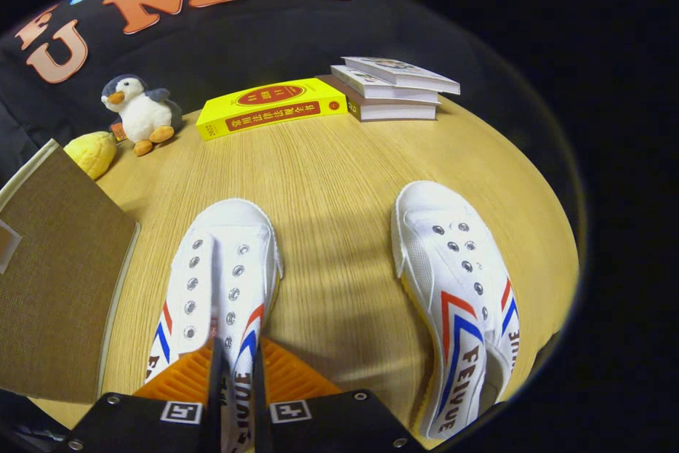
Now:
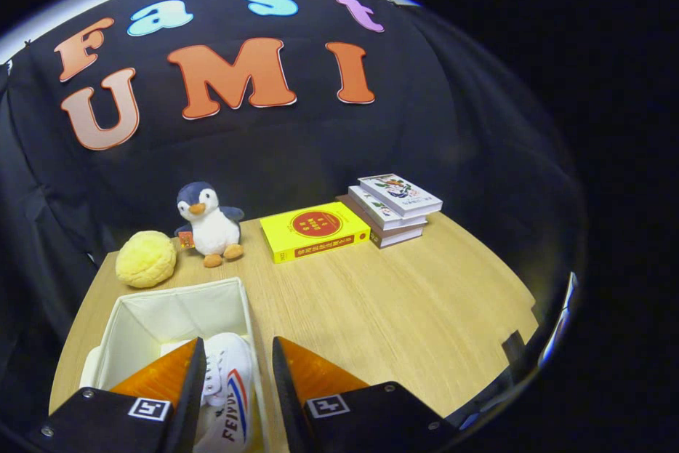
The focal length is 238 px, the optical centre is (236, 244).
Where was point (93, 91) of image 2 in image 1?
[47, 44]
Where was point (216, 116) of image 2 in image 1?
[157, 24]
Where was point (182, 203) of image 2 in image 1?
[103, 97]
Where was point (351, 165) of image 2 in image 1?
[335, 51]
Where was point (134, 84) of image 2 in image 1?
[78, 28]
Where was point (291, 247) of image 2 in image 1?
[221, 117]
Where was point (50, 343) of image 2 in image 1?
hidden
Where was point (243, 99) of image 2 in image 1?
[182, 4]
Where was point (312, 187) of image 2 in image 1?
[288, 71]
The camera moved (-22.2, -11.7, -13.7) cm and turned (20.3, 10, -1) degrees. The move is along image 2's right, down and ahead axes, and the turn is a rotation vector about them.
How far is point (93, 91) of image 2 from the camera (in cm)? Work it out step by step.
Match in image 1: (47, 44)
Lens distortion: too large to triangulate
Estimated depth: about 54.5 cm
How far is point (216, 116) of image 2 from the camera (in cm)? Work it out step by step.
Match in image 1: (157, 24)
Lens distortion: too large to triangulate
Estimated depth: about 65.4 cm
